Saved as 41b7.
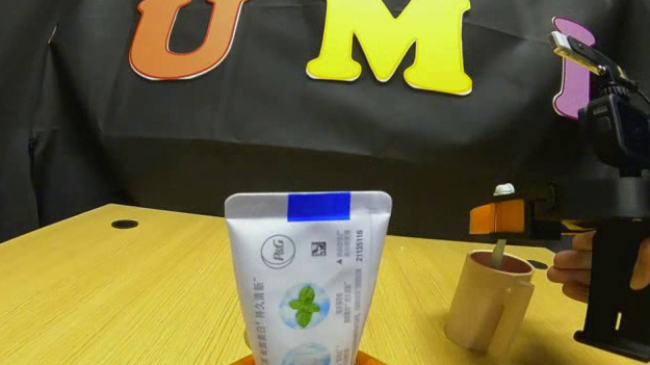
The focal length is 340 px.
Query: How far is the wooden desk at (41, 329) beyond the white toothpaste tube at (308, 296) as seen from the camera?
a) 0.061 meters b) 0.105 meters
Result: b) 0.105 meters
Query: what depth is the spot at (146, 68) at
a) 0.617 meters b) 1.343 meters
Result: a) 0.617 meters
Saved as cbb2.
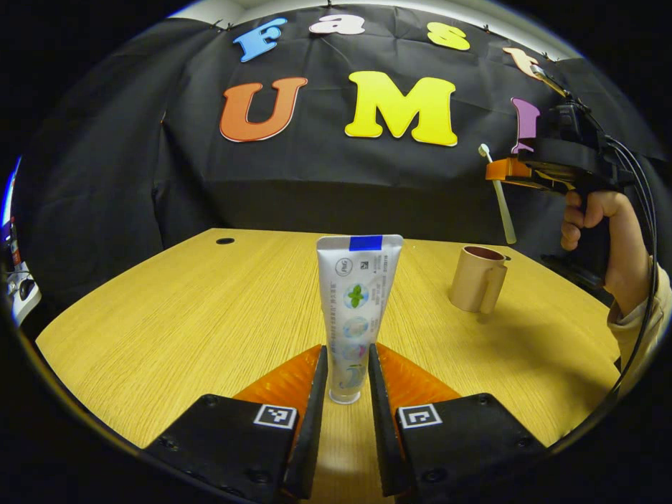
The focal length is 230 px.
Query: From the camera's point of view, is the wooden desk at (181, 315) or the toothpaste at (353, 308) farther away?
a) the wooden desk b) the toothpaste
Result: a) the wooden desk
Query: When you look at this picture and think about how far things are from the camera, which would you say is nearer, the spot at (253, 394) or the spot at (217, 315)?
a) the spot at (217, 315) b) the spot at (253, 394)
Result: b) the spot at (253, 394)
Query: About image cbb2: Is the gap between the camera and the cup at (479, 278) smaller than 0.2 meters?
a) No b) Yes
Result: a) No
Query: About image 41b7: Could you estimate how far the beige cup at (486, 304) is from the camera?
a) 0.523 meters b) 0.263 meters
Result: b) 0.263 meters
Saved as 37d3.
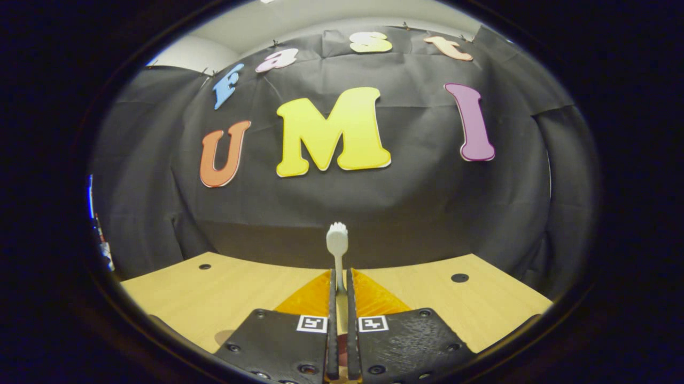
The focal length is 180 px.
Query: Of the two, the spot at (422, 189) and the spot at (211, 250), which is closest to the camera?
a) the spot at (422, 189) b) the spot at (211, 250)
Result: a) the spot at (422, 189)
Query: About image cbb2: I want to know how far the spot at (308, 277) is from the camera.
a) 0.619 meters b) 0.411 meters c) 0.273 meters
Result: b) 0.411 meters
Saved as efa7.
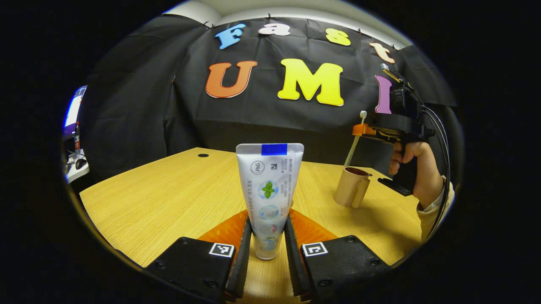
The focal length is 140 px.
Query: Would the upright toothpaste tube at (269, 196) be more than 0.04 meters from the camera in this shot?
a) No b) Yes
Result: b) Yes
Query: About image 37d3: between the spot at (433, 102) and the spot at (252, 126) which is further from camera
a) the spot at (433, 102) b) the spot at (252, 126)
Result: b) the spot at (252, 126)
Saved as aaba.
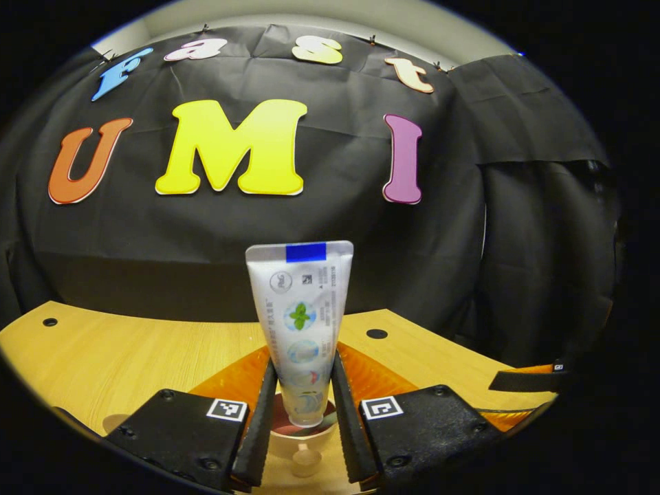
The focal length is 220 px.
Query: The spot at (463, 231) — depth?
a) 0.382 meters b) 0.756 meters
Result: b) 0.756 meters
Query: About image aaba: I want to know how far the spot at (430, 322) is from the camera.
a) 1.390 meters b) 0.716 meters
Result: b) 0.716 meters
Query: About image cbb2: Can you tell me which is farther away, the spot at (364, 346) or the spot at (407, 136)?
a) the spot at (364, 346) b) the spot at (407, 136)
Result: b) the spot at (407, 136)
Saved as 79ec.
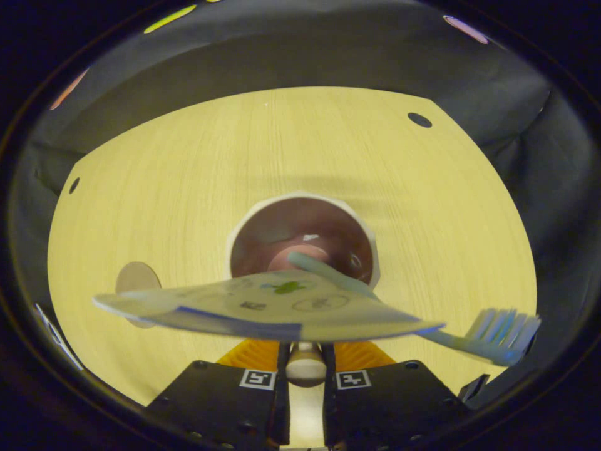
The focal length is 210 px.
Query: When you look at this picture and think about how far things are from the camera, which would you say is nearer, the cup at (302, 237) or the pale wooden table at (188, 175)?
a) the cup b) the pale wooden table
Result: a) the cup
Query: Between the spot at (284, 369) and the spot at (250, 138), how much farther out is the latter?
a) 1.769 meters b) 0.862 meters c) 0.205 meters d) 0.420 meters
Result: c) 0.205 meters
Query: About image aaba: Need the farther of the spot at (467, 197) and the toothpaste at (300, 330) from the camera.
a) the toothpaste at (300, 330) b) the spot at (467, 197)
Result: b) the spot at (467, 197)
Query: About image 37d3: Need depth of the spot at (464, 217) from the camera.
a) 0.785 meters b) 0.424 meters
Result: b) 0.424 meters
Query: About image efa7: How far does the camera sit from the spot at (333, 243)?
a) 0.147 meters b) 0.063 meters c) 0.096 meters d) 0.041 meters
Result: b) 0.063 meters
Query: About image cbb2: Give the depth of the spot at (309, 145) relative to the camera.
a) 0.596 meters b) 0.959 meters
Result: a) 0.596 meters
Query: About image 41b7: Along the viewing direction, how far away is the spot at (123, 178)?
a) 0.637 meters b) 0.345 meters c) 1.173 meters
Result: a) 0.637 meters
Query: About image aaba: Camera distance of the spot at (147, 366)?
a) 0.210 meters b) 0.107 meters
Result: a) 0.210 meters
